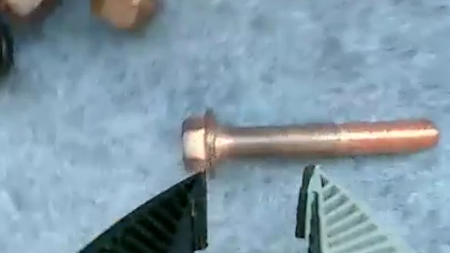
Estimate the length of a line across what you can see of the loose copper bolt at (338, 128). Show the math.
Physical span ≈ 7.2 cm
Edge pixels: (182, 143), (430, 120)
Apparent span = √((430 - 182)² + (143 - 120)²) = 249 px
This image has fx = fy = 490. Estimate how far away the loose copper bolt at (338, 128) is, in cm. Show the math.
Distance from the camera = focal length × physical span / apparent span = 490 × 7.2 / 249 = 14.2 cm
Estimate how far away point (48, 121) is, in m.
0.139
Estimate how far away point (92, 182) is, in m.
0.148
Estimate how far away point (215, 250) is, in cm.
15.9
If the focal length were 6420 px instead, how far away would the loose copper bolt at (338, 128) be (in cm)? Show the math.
Distance from the camera = focal length × physical span / apparent span = 6420 × 7.2 / 249 = 185.6 cm
